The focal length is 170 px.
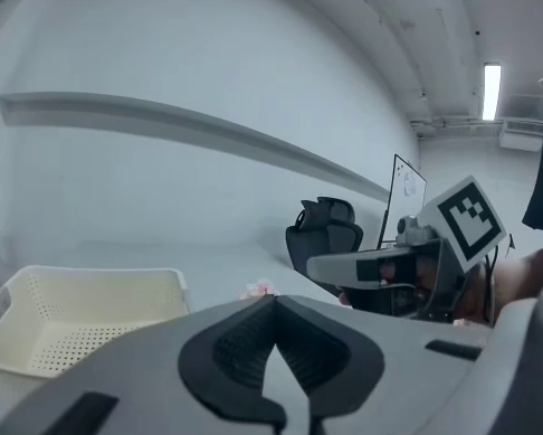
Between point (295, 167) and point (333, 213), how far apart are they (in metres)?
0.519

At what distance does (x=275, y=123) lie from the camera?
105.8 cm

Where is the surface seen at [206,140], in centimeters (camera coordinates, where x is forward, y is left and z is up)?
(97.4, 41.4, 48.6)

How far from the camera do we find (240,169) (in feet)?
3.722

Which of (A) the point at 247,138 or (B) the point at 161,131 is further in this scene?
(A) the point at 247,138

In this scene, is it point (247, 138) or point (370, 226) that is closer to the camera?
point (247, 138)

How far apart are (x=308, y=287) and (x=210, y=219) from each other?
749 mm

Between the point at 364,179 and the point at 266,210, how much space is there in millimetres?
1319

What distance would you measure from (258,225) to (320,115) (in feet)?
3.458

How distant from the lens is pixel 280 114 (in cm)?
107.1

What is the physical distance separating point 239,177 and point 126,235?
2.620 feet

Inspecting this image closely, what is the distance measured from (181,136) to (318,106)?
1105mm

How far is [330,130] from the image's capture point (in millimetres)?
1351

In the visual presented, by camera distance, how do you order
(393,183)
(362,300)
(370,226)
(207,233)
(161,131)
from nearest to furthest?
(362,300)
(161,131)
(207,233)
(393,183)
(370,226)

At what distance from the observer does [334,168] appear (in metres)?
1.617

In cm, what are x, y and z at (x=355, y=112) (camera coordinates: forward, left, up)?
(153.4, -91.0, 114.5)

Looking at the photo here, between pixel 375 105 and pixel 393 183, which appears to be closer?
pixel 393 183

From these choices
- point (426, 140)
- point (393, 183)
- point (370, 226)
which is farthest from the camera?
point (426, 140)

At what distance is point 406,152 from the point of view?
252.2 cm

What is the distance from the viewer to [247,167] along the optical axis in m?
1.156

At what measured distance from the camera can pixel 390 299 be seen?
0.463ft

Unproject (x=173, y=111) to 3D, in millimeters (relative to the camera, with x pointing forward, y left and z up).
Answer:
(777, 549, 591)

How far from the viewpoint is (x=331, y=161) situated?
1411mm
